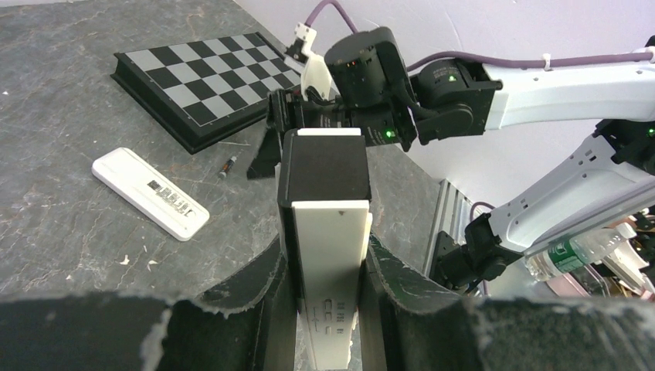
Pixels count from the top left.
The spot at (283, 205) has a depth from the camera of 0.081m.
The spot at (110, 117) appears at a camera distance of 0.419m.
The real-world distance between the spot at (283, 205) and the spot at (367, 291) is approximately 0.035m.
